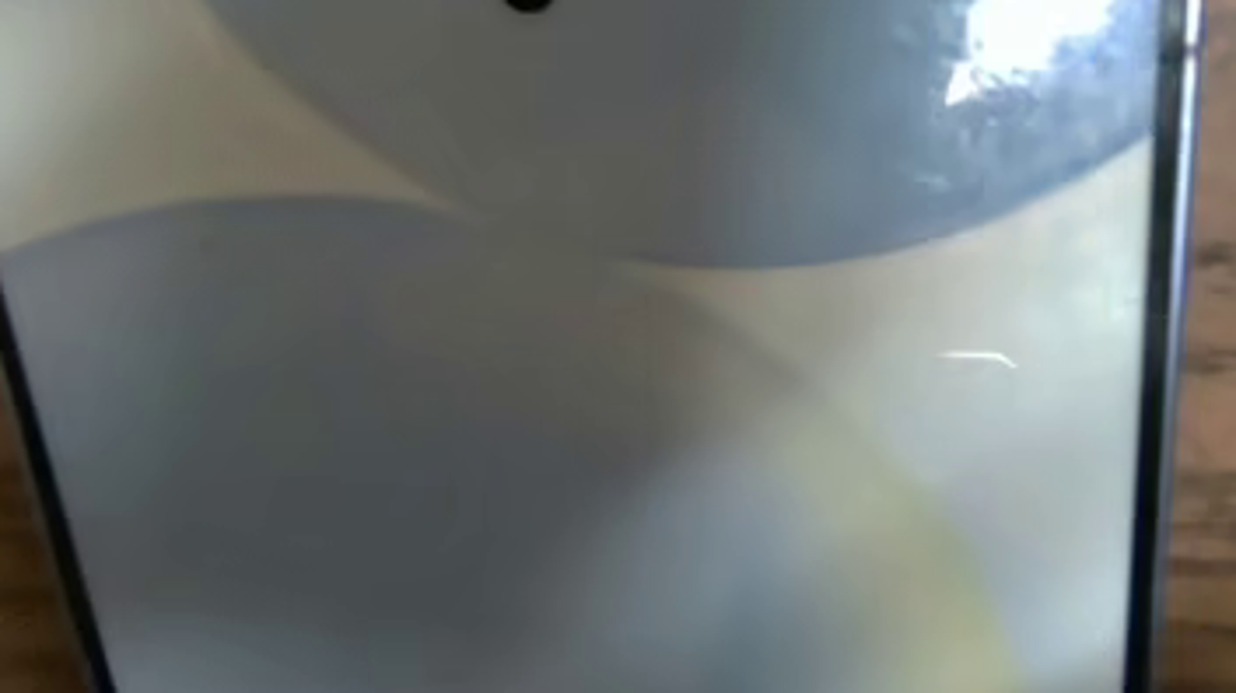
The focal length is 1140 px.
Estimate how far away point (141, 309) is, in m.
0.07
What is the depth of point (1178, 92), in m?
0.07
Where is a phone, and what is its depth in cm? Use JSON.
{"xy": [572, 225], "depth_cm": 6.8}
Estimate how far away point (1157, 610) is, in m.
0.08
